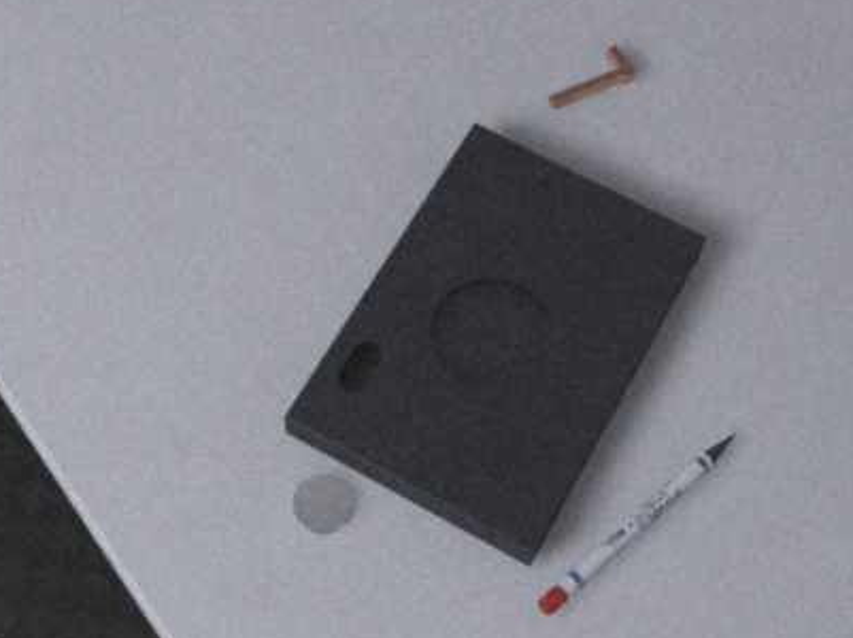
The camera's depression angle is 65 deg.
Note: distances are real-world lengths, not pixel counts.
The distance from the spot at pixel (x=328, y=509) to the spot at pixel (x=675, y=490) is 14 centimeters.
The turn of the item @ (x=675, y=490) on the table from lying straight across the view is 42 deg.
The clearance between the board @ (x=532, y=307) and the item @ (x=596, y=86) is 3 centimeters.
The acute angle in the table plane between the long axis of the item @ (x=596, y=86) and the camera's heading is 60 deg.
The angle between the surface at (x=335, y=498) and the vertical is 90 deg.
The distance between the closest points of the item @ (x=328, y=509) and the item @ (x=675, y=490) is 8 centimeters.
